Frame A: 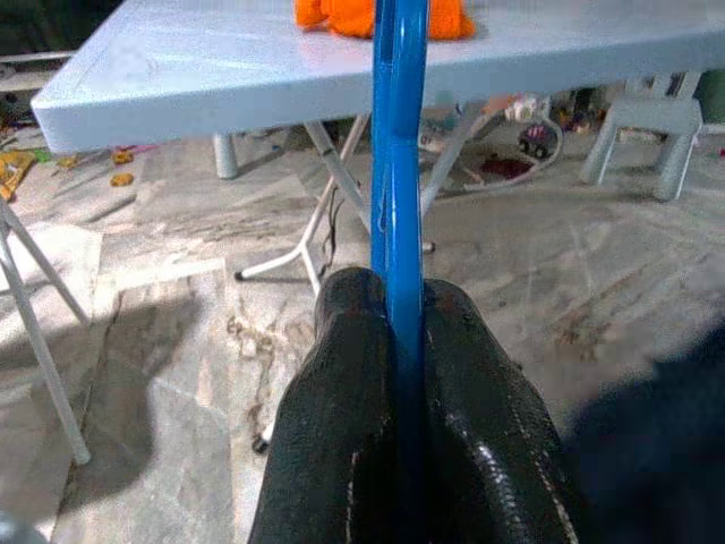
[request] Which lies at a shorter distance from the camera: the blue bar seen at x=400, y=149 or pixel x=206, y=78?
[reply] The blue bar seen at x=400, y=149
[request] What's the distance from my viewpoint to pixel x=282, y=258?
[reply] Around 1.23 metres
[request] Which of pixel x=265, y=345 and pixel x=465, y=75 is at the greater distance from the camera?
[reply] Pixel x=265, y=345
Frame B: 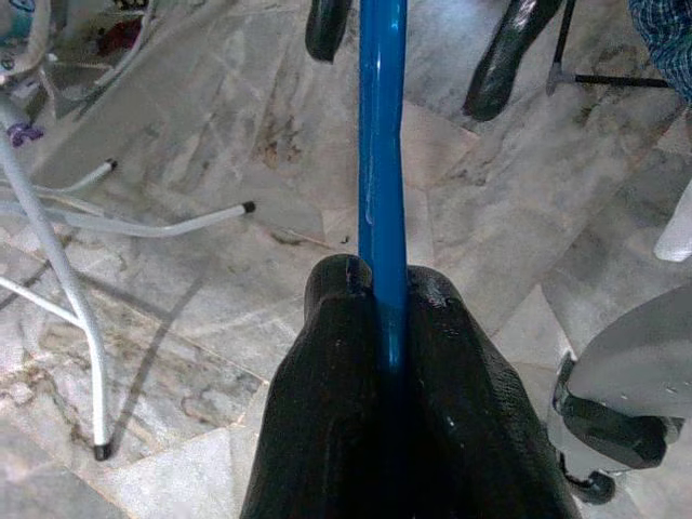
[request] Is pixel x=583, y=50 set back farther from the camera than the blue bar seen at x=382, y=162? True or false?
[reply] True
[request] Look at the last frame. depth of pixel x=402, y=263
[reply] Around 0.08 metres
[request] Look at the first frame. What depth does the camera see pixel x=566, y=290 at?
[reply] Around 1.26 metres
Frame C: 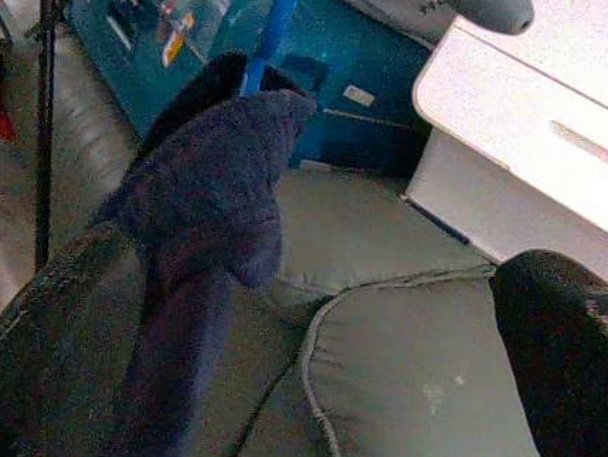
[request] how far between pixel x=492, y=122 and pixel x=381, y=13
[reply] Around 0.22 metres
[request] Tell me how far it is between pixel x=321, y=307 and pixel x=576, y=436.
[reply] Around 0.45 metres
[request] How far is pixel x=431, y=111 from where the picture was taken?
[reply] Around 0.58 metres
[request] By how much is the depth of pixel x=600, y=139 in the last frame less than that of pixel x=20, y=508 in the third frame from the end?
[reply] 0.29 metres
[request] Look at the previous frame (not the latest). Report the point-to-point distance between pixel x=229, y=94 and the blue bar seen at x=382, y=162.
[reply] Around 1.31 metres
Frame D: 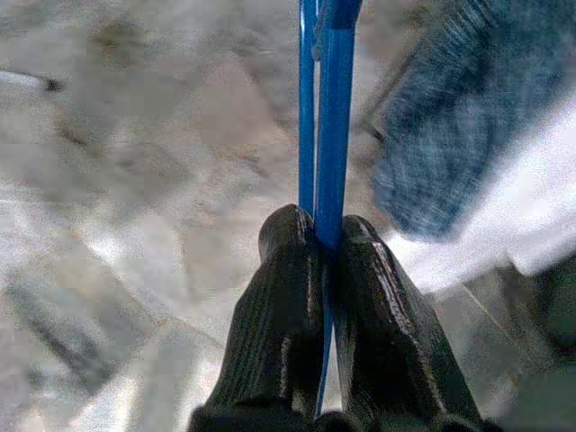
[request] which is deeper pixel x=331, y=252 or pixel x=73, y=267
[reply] Pixel x=73, y=267
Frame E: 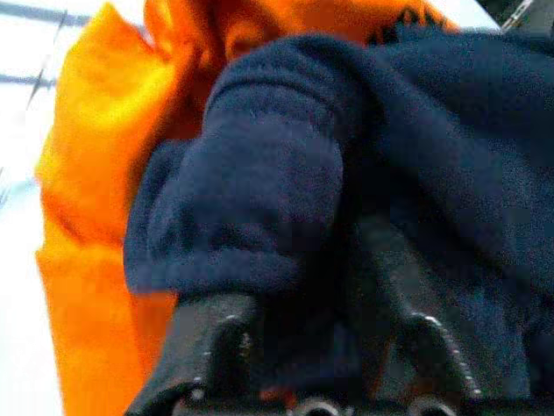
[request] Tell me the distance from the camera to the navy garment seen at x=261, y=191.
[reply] Around 0.06 metres
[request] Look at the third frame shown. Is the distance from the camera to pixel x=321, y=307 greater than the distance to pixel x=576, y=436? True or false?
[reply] True
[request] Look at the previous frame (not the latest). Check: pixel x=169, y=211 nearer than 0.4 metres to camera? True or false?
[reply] False
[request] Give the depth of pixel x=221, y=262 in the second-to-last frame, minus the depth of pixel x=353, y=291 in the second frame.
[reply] 0.74 metres
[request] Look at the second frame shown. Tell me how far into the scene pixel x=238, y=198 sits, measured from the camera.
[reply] Around 1.06 metres
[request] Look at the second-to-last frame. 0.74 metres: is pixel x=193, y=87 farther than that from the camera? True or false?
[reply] True
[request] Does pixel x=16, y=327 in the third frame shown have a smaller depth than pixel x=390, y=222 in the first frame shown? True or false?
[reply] True
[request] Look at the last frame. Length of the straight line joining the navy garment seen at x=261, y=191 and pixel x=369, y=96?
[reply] Around 0.04 metres
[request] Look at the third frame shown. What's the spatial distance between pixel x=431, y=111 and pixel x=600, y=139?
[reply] Around 0.15 metres
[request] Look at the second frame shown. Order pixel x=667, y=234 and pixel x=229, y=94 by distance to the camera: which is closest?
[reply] Pixel x=667, y=234
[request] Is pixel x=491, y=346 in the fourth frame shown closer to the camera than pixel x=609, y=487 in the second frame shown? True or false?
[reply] False
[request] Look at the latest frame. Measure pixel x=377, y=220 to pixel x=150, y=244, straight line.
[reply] Around 0.05 metres
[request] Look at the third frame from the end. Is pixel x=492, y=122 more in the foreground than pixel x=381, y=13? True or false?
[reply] True
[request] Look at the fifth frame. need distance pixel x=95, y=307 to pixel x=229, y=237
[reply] Around 0.06 metres
